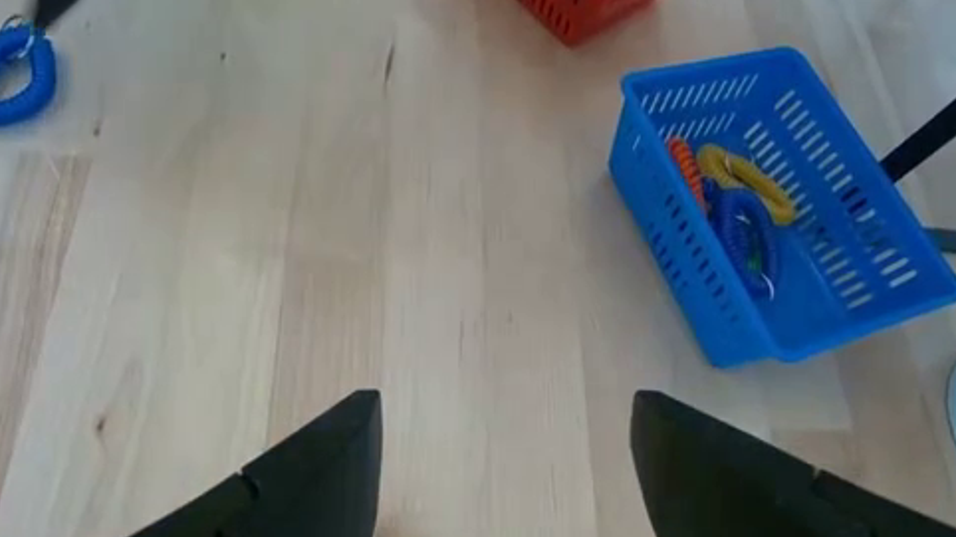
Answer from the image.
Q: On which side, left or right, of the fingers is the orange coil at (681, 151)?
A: right
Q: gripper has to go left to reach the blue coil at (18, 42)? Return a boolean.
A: True
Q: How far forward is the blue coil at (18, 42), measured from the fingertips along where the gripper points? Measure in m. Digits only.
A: 0.238
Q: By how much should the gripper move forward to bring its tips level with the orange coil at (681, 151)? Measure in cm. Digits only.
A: 22.8
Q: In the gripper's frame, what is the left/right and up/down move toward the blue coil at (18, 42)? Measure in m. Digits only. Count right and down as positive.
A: (-0.223, -0.068)
